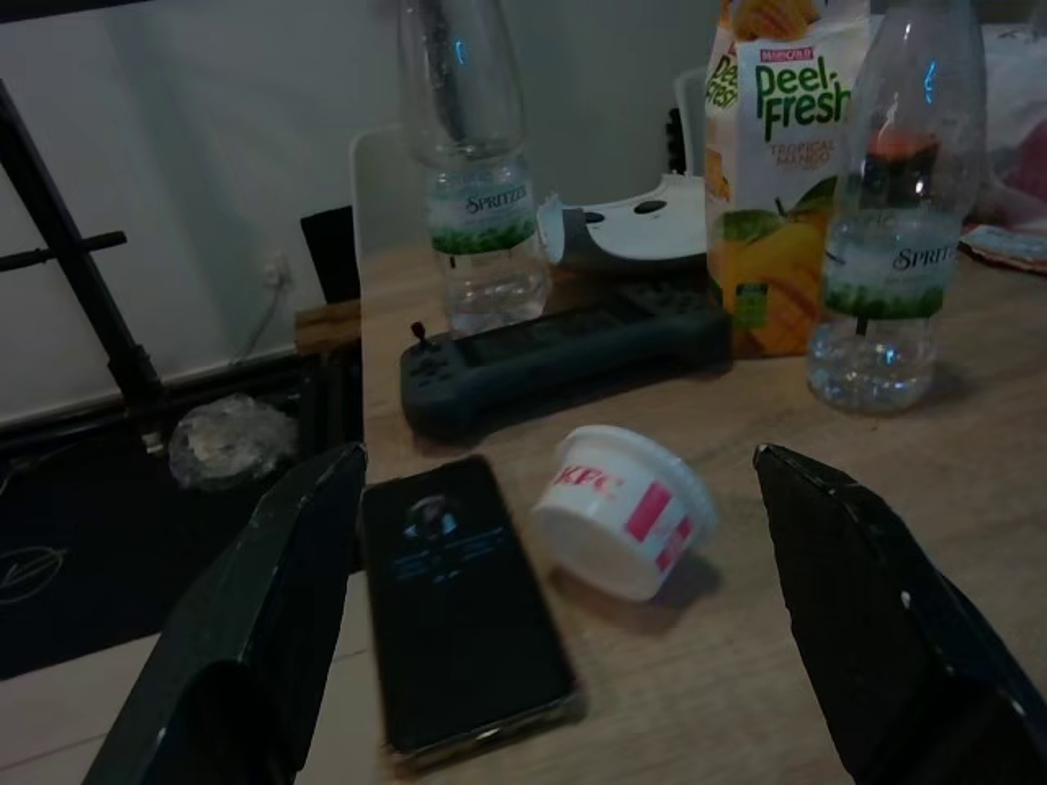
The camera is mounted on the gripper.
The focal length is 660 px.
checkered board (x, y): not visible
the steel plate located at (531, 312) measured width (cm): not visible
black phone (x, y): (463, 596)
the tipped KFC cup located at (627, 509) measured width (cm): 6.0
